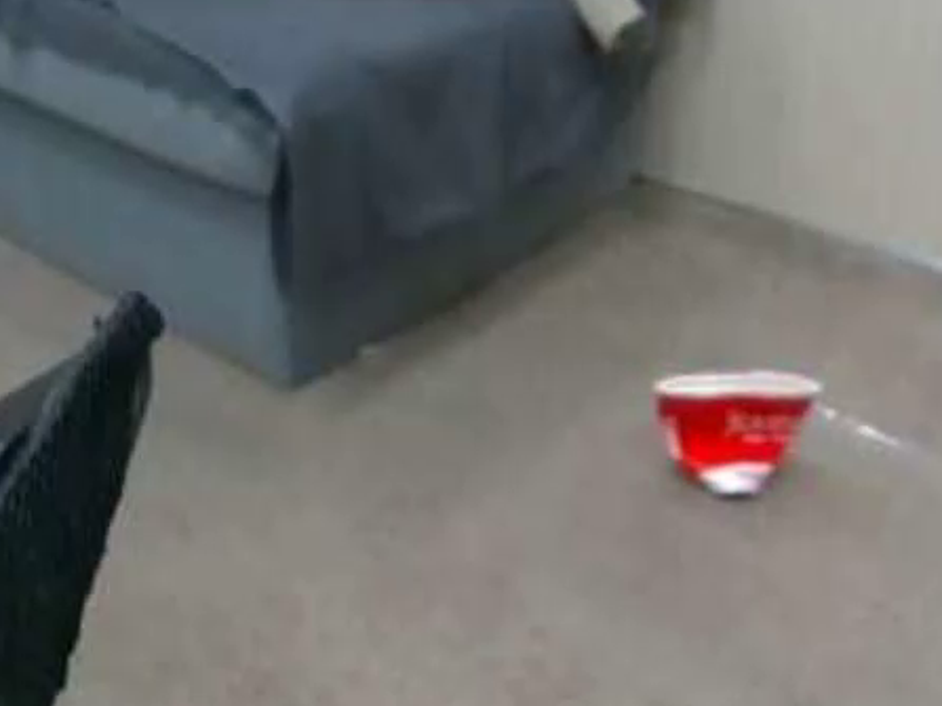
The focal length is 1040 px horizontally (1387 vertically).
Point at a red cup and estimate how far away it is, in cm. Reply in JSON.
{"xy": [728, 420], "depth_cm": 99.2}
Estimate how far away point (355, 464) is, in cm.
102.8
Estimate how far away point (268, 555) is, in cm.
91.9
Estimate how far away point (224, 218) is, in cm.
111.1
